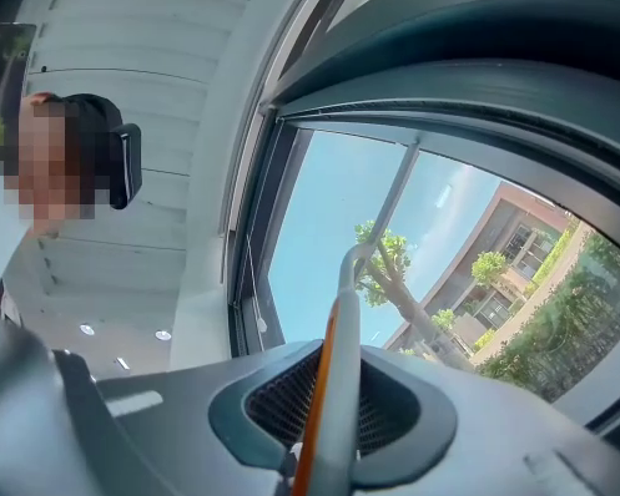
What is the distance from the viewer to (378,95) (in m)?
0.12

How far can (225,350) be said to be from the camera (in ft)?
2.36

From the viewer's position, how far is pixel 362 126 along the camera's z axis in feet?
0.68

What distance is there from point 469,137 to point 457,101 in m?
0.03

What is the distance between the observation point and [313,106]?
0.839ft

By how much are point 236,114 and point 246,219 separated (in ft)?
2.82

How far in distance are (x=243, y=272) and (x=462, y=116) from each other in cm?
78.3

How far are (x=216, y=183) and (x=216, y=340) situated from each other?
1020mm

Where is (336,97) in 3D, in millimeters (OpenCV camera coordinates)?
(25, -180, 190)

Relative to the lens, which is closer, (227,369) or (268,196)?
(227,369)

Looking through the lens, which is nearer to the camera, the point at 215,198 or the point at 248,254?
the point at 248,254

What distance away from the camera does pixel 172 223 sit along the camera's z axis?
1578mm

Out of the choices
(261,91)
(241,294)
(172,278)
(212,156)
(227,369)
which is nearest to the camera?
(227,369)

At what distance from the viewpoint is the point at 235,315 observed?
2.723ft

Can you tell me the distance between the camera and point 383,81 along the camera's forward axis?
0.380ft

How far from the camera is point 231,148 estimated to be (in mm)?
1141

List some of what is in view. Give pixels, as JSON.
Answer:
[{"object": "squeegee", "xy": [327, 411]}]

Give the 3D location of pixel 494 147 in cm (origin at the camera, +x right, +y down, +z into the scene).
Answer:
(10.8, -6.3, 7.3)
